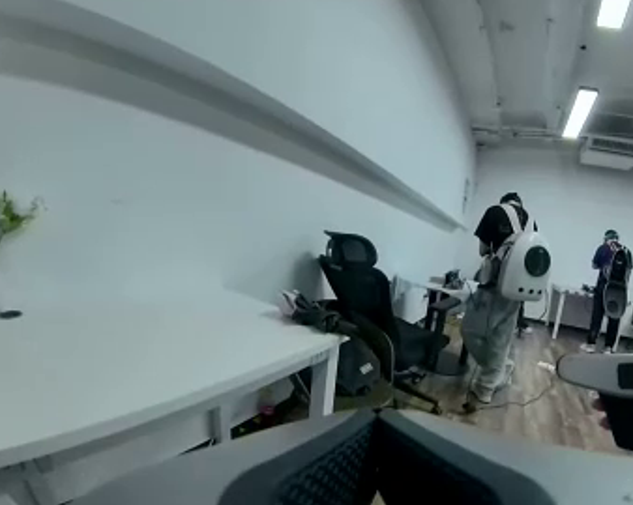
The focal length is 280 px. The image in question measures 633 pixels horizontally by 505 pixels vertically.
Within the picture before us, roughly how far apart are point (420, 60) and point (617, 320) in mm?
3884

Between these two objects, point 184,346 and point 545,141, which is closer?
point 184,346

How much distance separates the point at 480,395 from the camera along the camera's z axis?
1.592 meters

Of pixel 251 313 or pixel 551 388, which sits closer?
pixel 251 313

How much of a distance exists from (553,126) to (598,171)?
1.201 m

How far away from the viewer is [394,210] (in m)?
2.295

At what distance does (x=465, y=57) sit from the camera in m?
2.492

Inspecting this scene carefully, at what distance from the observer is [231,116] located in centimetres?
104.4

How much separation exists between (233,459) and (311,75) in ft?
4.338

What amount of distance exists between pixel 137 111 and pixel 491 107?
415.8 cm

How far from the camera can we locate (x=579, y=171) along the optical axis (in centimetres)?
344.4

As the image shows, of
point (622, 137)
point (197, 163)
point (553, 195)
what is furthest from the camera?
point (553, 195)

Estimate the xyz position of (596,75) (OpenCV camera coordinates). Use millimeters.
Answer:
(3079, -2164, 1996)

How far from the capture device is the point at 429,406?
5.078ft

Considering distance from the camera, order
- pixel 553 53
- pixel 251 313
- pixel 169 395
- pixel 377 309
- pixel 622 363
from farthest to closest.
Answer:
1. pixel 553 53
2. pixel 377 309
3. pixel 251 313
4. pixel 169 395
5. pixel 622 363

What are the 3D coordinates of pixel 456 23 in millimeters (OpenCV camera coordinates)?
(1217, -2237, 2084)

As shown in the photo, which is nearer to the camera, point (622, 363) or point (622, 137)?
point (622, 363)

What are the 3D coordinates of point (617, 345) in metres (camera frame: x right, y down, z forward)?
(4.179, 1.289, 2.493)

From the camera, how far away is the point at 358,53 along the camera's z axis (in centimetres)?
134.3

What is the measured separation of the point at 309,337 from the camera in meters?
0.687

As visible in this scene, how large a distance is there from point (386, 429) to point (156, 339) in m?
0.635

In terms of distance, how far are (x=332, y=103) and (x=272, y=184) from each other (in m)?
0.467

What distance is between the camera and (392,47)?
161.8 centimetres
